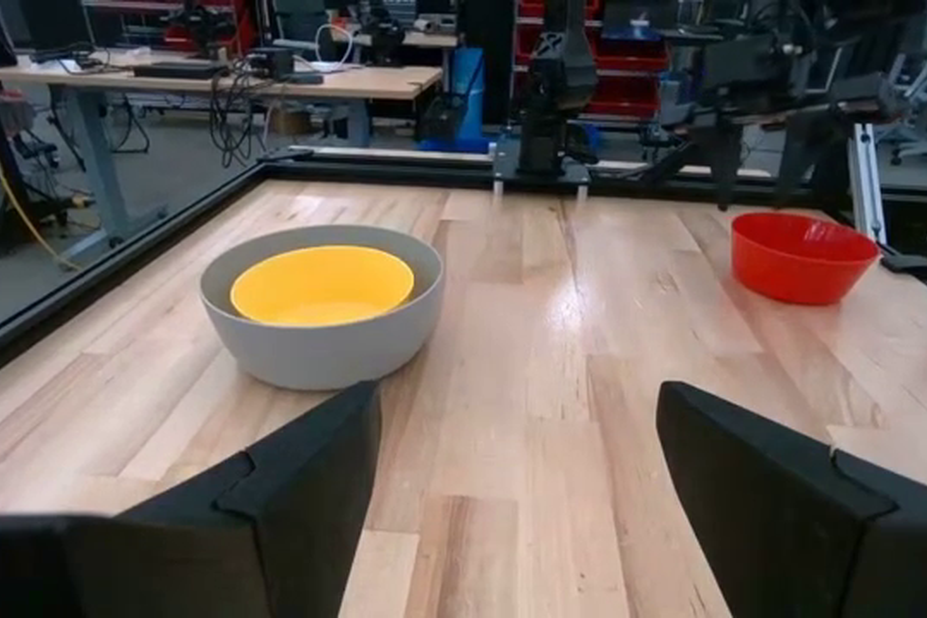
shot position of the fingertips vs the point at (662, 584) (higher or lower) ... higher
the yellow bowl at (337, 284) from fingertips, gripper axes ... 115 mm left, 68 mm down, 309 mm forward
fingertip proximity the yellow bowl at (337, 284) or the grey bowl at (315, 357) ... the grey bowl
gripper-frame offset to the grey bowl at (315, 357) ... 103 mm left, 79 mm down, 197 mm forward
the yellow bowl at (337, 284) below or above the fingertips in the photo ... above
